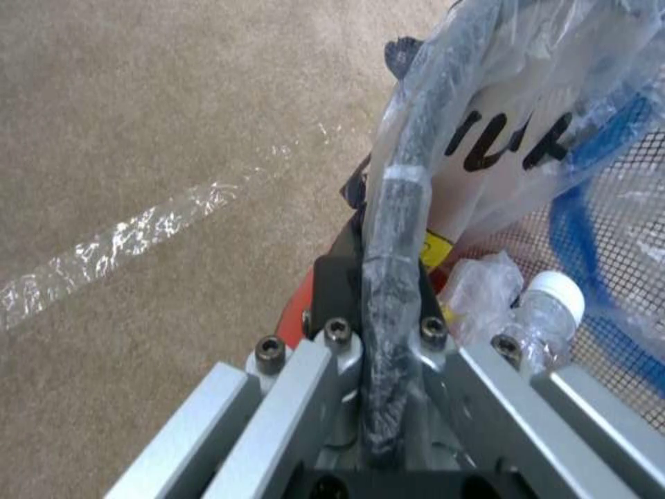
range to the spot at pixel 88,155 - 47.2 cm.
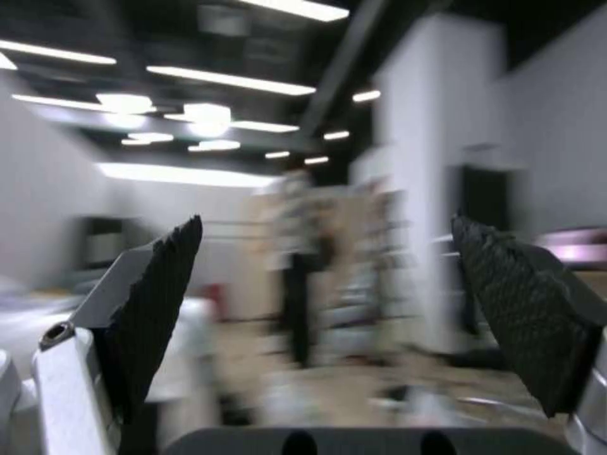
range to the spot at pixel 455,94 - 389.3 cm.
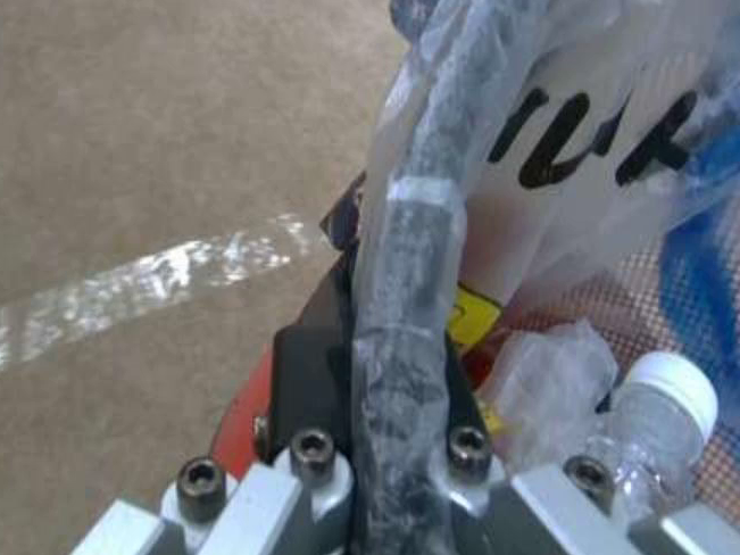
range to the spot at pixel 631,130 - 15.4 cm.
